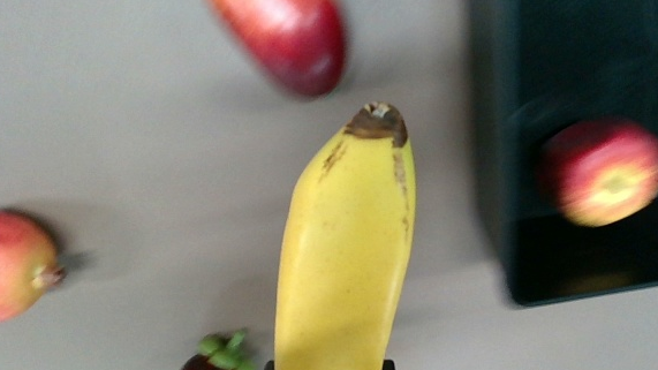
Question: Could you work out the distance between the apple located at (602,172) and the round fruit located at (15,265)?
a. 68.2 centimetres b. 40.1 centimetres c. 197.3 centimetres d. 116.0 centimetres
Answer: b

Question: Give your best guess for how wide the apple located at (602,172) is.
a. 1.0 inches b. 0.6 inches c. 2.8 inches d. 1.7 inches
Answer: c

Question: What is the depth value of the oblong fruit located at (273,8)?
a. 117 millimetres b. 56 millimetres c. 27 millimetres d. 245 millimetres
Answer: d

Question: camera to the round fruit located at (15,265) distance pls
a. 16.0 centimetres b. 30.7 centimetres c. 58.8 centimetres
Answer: b

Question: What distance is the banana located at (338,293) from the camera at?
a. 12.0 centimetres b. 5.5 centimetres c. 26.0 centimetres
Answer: a

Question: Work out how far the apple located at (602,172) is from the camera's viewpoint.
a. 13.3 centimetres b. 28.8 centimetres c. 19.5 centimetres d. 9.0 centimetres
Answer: b

